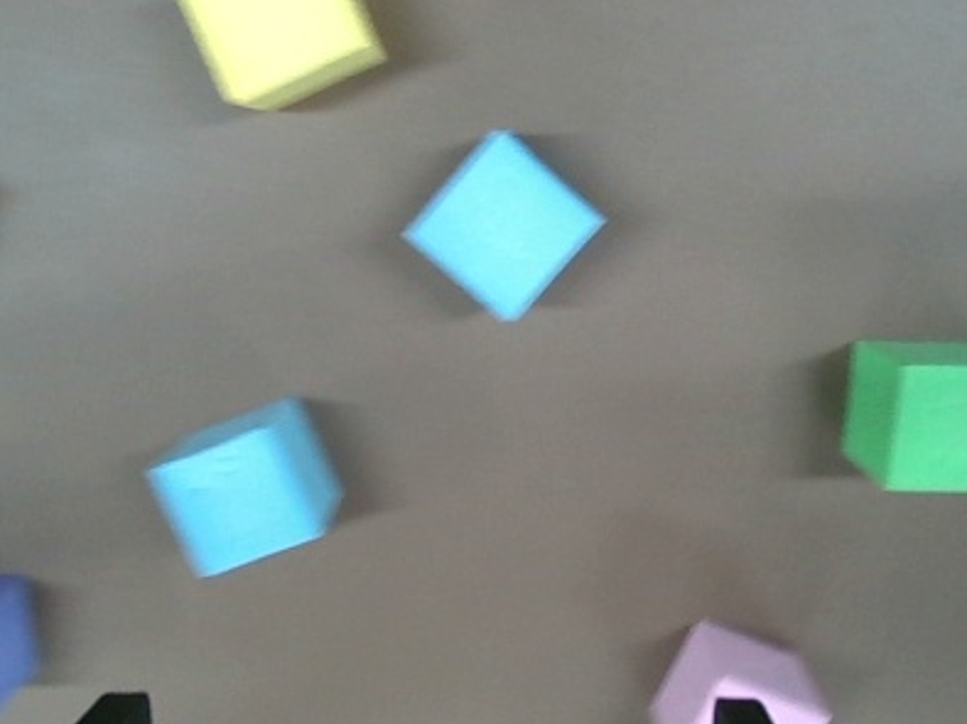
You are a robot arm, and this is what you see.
If the image were rotated by 180 degrees, would the pink block located at column 720, row 663 lie to the right or left of the light blue cube located at column 501, row 227? Answer: Left.
In standard image coordinates, is the x value of the pink block located at column 720, row 663 less than half the image width? Answer: No.
Suppose the light blue cube located at column 501, row 227 is pushed on its right side, camera view. Does it slide toward the green block located at column 938, row 415? Answer: No.
